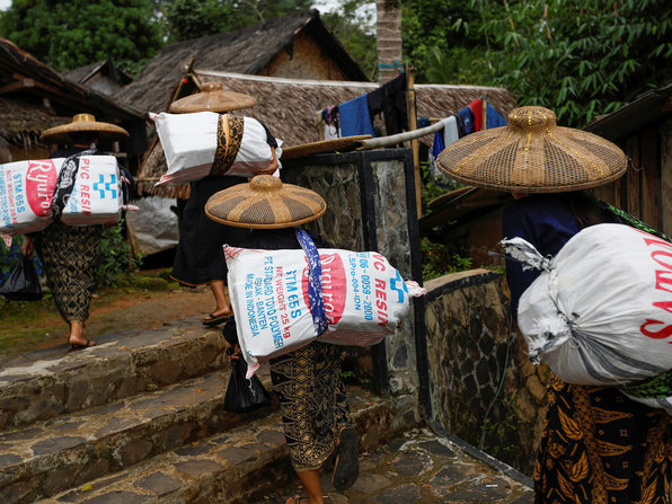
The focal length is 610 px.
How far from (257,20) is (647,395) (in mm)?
20568

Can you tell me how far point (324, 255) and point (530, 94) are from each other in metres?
8.26

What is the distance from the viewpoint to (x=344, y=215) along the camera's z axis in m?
4.54

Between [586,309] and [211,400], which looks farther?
[211,400]

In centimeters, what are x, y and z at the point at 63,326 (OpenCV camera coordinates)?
(-254, 69, 573)

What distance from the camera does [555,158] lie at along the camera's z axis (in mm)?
2418

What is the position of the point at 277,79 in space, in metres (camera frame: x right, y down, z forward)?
(-0.98, -2.91, 10.34)

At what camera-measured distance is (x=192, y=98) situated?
17.9 ft

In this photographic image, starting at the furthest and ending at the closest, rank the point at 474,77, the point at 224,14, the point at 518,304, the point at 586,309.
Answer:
the point at 224,14 > the point at 474,77 > the point at 518,304 > the point at 586,309

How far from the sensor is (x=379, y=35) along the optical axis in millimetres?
9338

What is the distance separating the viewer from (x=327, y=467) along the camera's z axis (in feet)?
13.2

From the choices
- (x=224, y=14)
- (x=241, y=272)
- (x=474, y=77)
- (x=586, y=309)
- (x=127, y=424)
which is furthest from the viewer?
(x=224, y=14)

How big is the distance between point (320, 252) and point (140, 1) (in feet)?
68.6

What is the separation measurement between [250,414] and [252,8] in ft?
64.3

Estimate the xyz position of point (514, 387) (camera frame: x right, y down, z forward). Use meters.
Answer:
(1.75, 1.32, 5.96)

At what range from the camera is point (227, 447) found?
381cm

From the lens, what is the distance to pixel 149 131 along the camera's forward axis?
38.2 ft

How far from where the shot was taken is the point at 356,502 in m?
3.57

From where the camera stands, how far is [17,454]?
3.37 metres

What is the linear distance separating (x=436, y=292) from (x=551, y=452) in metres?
2.54

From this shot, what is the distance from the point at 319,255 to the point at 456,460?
1.86 meters

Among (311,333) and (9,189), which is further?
(9,189)
